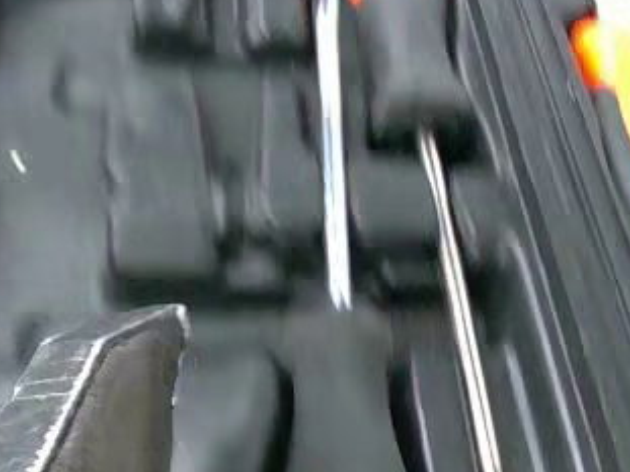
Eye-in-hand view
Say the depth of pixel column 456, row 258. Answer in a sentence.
It's 16.2 centimeters away.

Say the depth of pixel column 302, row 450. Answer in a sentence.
It's 13.3 centimeters away.

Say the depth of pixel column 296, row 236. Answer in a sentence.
It's 15.7 centimeters away.

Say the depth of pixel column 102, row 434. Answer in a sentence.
It's 7.0 centimeters away.

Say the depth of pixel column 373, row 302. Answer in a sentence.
It's 15.6 centimeters away.

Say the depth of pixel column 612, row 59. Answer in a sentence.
It's 19.6 centimeters away.

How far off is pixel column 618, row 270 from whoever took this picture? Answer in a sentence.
Its depth is about 15.4 centimeters.

